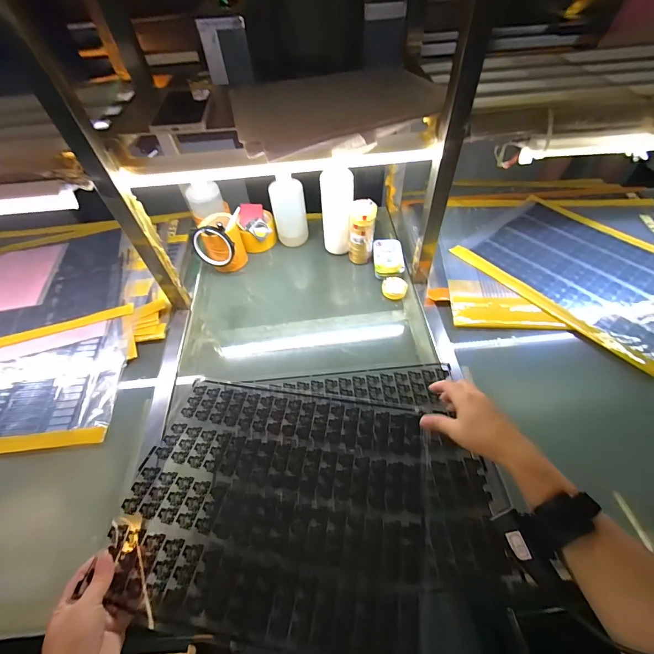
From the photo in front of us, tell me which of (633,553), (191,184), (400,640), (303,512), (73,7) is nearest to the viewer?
(633,553)

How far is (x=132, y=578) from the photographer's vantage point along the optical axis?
369mm

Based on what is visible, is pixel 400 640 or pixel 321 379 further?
pixel 321 379

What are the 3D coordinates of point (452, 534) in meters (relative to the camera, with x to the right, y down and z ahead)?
(0.164, 0.271, 0.424)

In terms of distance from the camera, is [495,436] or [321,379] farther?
[321,379]

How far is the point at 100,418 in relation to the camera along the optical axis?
1.756 ft

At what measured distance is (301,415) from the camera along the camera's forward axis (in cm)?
53.0

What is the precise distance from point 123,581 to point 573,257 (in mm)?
952

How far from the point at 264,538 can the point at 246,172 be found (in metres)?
0.65

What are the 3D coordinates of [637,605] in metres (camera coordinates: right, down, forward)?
(0.276, 0.248, 0.289)

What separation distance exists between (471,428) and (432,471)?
103 millimetres

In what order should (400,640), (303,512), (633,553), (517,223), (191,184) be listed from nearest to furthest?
(633,553) → (400,640) → (303,512) → (191,184) → (517,223)

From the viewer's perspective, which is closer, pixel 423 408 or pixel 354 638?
pixel 354 638

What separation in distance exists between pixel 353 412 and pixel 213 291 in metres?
0.42

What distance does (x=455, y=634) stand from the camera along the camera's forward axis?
0.36m

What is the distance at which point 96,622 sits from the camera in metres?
0.32

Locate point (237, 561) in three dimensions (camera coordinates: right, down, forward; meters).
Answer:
(-0.108, 0.284, 0.395)

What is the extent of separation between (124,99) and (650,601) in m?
0.98

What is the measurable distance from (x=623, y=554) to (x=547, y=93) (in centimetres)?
61.4

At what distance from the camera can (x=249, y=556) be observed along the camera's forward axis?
40.1 cm

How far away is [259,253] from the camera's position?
2.611ft

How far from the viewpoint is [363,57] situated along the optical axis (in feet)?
4.33

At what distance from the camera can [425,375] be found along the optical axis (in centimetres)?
56.3
